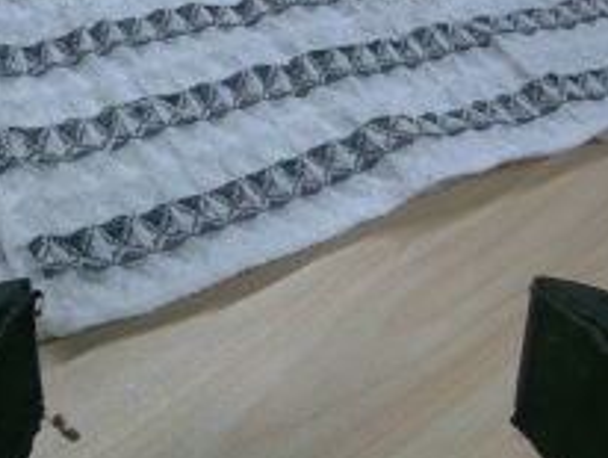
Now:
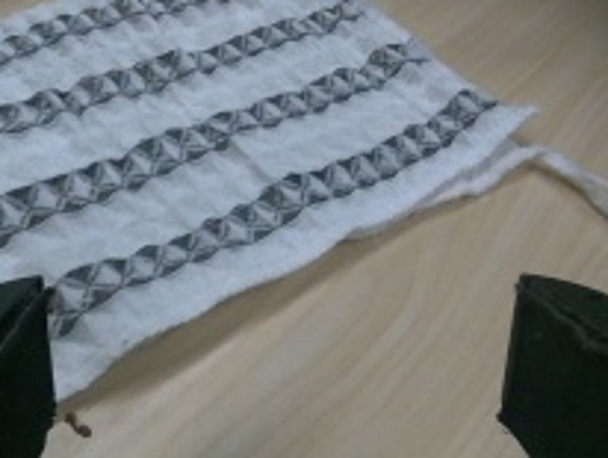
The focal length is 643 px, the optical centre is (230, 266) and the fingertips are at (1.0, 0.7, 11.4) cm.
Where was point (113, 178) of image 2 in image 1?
[394, 56]
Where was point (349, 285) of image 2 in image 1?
[599, 176]
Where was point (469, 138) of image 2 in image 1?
out of view
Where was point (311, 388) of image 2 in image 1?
[573, 250]
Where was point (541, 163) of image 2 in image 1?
out of view
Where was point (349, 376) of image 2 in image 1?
[605, 247]
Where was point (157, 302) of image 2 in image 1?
[452, 153]
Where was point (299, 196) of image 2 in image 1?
[558, 93]
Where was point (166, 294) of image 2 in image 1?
[458, 148]
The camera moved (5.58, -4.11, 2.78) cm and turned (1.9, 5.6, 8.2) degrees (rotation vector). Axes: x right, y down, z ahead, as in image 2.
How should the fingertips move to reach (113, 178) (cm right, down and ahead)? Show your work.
In image 1: (394, 56)
Lens distortion: small
Without the rotation = (394, 56) rotated by (-1.9, -5.6, -8.2) degrees = (298, 67)
Shift in x = 298 - 113 = 185 px
Pixels from centre = 298 - 230 = 68 px
Depth = (focal length * move right - pixels from centre * move ahead) / shift = (643 * 5.58 - 68 * 2.78) / 185 = (3587.94 - 189.04) / 185 = 3398.9 / 185 = 18.4 cm
Right of the camera = (x - centre x) * depth / focal length = (113 - 230) * 18.4 / 643 = -3.3 cm
Down from the camera = (y - centre y) * depth / focal length = (178 - 266) * 18.4 / 643 = -2.5 cm
From the fingertips = (right, down, depth) - fingertips = (-3.3, -2.5, 18.4) - (1.0, 0.7, 11.4) = (-4.3, -3.2, 7.0) cm
Would closing now pinch that exact spot? no
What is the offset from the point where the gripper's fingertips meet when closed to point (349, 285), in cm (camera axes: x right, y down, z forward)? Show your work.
In image 1: (599, 176)
Lens distortion: small
Without the rotation = (599, 176) rotated by (-1.9, -5.6, -8.2) degrees = (504, 157)
Shift in x = 504 - 349 = 155 px
Pixels from centre = 504 - 230 = 274 px
Depth = (focal length * move right - pixels from centre * move ahead) / shift = (643 * 5.58 - 274 * 2.78) / 155 = (3587.94 - 761.72) / 155 = 2826.22 / 155 = 18.2 cm
Right of the camera = (x - centre x) * depth / focal length = (349 - 230) * 18.2 / 643 = 3.4 cm
Down from the camera = (y - centre y) * depth / focal length = (285 - 266) * 18.2 / 643 = 0.5 cm
From the fingertips = (right, down, depth) - fingertips = (3.4, 0.5, 18.2) - (1.0, 0.7, 11.4) = (2.4, -0.2, 6.8) cm
Would closing now pinch that exact spot? no
